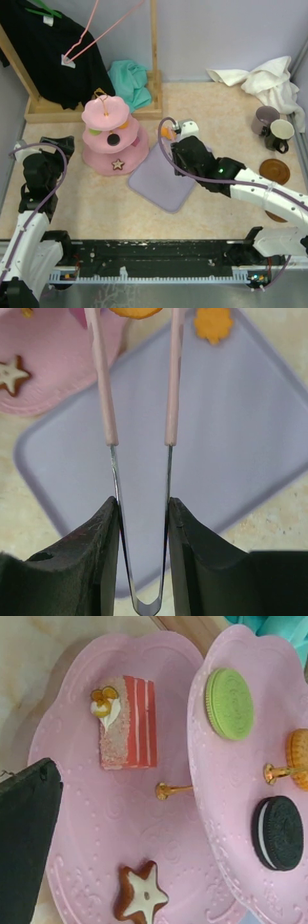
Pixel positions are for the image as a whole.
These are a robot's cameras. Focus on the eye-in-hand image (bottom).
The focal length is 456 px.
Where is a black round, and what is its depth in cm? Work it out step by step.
Position in the image: (278, 832)
Endpoints: (277, 796), (277, 871)
Apparent size = 871 - 796 = 75 px
Real size: about 4.5 cm
Depth = focal length * real size / apparent size = 456 * 4.5 / 75 = 27.4 cm
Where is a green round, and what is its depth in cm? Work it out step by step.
Position in the image: (229, 703)
Endpoints: (229, 668), (229, 738)
Apparent size = 738 - 668 = 70 px
Real size: about 4.3 cm
Depth = focal length * real size / apparent size = 456 * 4.3 / 70 = 28.0 cm
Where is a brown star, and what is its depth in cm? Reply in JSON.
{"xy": [142, 894], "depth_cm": 32.0}
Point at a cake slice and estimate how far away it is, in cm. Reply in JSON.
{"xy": [127, 722], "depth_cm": 31.5}
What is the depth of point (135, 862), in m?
0.333
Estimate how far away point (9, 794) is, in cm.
10.9
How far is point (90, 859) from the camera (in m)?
0.302
